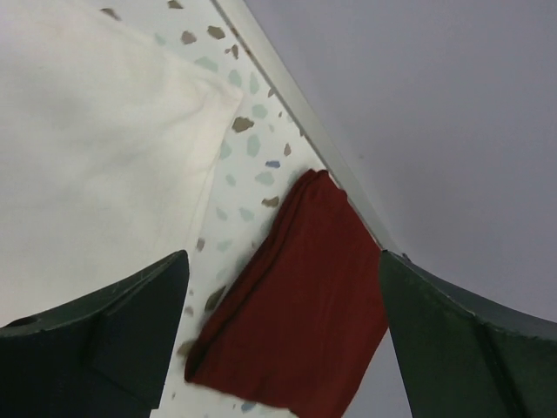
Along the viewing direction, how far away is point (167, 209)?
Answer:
249 millimetres
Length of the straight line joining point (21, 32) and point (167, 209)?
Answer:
127 millimetres
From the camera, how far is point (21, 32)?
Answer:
178 millimetres
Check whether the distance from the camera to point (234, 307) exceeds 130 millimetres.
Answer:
yes
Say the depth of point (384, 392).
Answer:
469 millimetres
